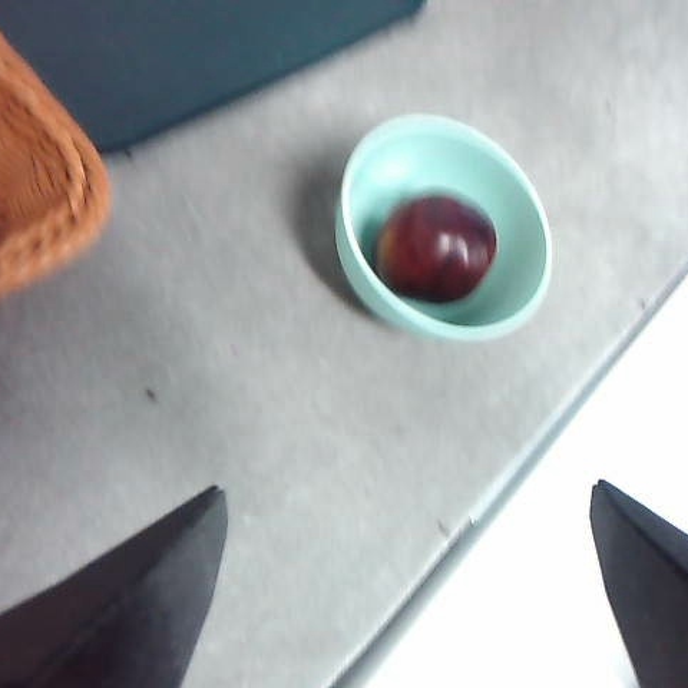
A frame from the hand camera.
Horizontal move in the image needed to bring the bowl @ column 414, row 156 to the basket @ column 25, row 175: left.
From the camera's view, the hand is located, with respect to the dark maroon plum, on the left.
